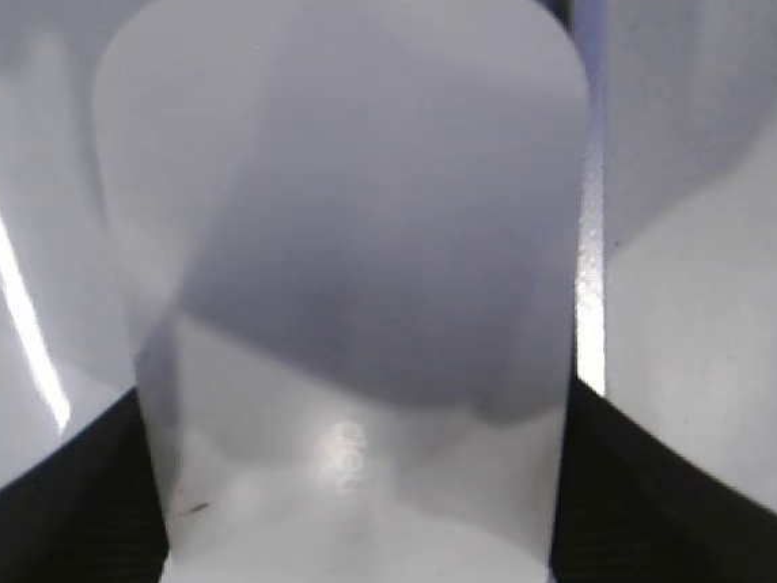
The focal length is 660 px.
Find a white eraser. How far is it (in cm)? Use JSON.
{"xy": [344, 241], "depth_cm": 8.8}
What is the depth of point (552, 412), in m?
0.097
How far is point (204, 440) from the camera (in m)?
0.098
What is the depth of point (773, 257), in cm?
12.6
